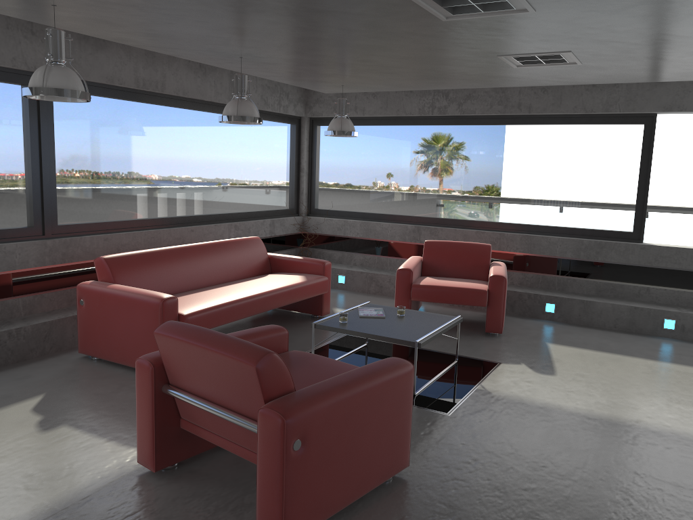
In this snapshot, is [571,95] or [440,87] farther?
[571,95]

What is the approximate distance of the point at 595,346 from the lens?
6158 millimetres

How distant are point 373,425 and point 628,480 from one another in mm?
1581

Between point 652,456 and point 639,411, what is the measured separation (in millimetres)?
782

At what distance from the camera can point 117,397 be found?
14.4 ft

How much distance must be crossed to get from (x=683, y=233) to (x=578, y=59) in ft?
17.4

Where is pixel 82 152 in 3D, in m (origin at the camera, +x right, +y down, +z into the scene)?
(-2.60, -1.07, 5.92)

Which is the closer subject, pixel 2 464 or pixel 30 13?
pixel 2 464

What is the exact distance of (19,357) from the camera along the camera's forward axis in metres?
5.06

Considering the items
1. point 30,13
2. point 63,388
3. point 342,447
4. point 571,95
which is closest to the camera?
point 342,447

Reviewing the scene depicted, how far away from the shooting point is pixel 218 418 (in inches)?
120

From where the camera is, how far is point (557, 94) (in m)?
7.23

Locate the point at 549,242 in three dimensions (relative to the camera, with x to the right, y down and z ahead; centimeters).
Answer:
(253, -22, 748)

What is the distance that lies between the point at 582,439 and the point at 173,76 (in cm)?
545

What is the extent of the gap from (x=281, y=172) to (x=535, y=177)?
359 cm

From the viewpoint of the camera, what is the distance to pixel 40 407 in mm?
4158

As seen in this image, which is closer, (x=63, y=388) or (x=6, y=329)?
(x=63, y=388)

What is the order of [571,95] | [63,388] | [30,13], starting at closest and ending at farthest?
[30,13], [63,388], [571,95]

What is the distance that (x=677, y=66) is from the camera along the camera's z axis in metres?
4.97

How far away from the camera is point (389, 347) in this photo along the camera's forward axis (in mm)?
5864

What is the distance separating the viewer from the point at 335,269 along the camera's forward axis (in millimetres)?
8591

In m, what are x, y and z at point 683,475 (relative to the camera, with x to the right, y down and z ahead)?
(1.97, 1.26, 3.52)

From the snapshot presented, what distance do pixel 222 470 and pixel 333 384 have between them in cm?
100
